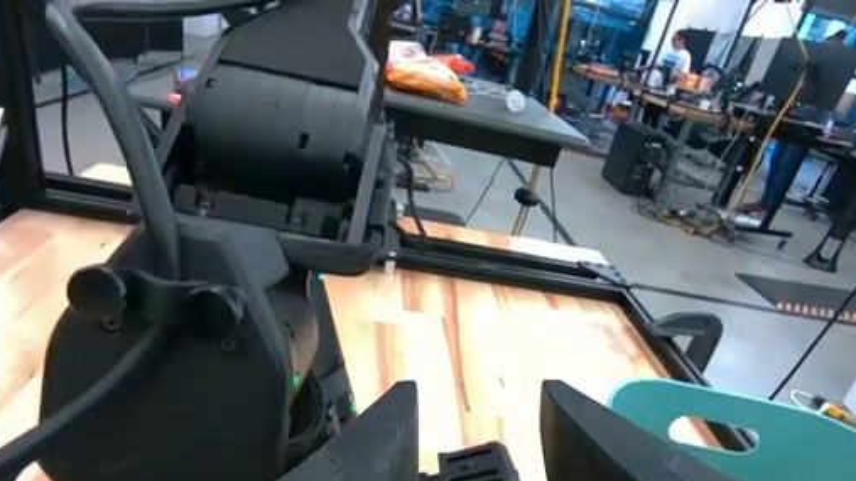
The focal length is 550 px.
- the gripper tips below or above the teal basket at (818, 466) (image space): above
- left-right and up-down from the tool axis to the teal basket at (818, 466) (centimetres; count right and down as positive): 23.4, 16.0
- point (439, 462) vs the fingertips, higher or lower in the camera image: lower
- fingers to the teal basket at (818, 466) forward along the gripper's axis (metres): 0.189
